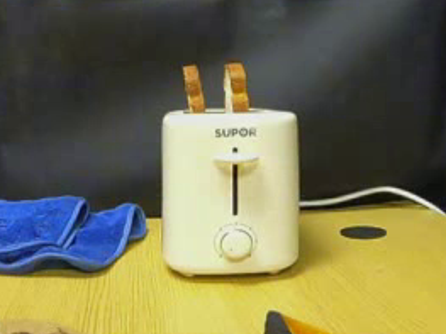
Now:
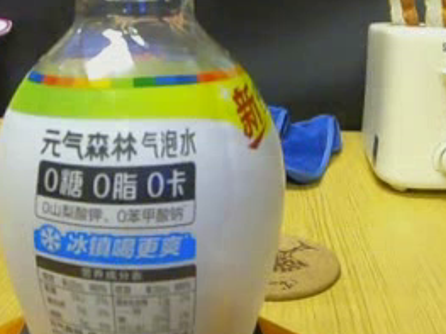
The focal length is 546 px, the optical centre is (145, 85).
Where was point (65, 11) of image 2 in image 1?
out of view
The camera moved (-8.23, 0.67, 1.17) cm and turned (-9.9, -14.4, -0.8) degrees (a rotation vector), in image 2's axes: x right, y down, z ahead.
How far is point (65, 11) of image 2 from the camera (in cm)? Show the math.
In image 1: out of view, so can't triangulate
Depth ≈ 83.2 cm
